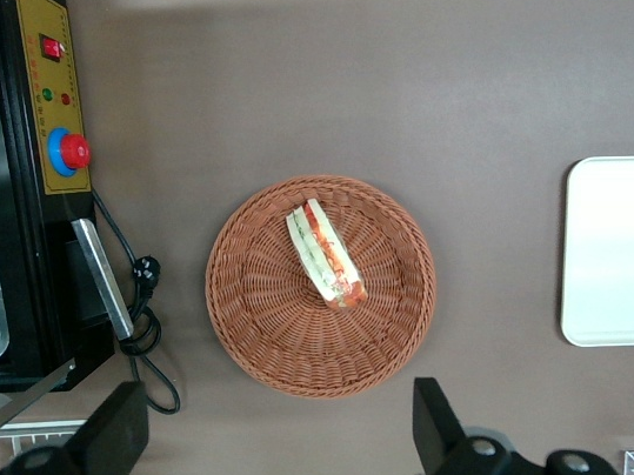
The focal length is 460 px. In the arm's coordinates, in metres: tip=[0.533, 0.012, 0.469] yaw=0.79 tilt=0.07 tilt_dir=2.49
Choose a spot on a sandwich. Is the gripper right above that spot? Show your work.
Sandwich: pixel (326, 253)
Where the gripper would land: (330, 247)
Error right in the image ≈ -0.004 m
Error up in the image ≈ -0.006 m
Image right, in the arm's axes = (cos(yaw), sin(yaw)) = (cos(0.79), sin(0.79)) = (0.704, 0.710)
Image up, in the arm's axes = (-sin(yaw), cos(yaw)) = (-0.710, 0.704)
Move = error right × image right + error up × image up = -0.004 × (0.704, 0.710) + (-0.006) × (-0.710, 0.704) = (0.001, -0.007) m
New position = tip + move = (0.533, 0.012) + (0.001, -0.007) = (0.534, 0.005) m
Length of the move = √(0.001² + (-0.007)²) = 0.007 m
Lined up (within 0.02 m)? 0.007 < 0.02, so yes
